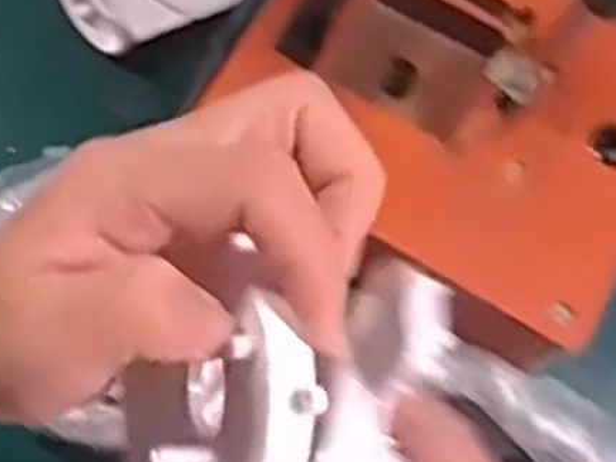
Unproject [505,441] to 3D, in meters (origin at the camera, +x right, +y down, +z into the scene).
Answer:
(0.071, 0.078, 0.405)

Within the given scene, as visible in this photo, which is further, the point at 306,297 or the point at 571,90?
the point at 571,90

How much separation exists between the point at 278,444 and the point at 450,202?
0.174 m

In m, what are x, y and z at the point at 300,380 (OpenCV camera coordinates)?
(-0.002, 0.030, 0.215)

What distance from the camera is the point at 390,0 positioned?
1.342 feet

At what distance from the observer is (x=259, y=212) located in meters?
0.207

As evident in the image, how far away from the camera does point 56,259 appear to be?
0.692 feet

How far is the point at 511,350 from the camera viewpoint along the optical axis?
0.384m

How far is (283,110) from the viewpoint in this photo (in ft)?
0.754

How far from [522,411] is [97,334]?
224 millimetres

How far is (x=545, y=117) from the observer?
1.262 feet

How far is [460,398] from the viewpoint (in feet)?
1.314

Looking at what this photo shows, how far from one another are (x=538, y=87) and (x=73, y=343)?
0.244 meters

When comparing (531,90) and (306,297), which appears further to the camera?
(531,90)

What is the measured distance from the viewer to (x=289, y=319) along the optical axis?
219 millimetres

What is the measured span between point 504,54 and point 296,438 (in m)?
0.229

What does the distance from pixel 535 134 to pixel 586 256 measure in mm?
47

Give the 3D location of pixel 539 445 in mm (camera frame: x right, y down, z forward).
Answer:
(80, 75, 389)

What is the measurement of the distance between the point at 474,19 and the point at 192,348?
0.236 m

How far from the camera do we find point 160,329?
0.680 feet
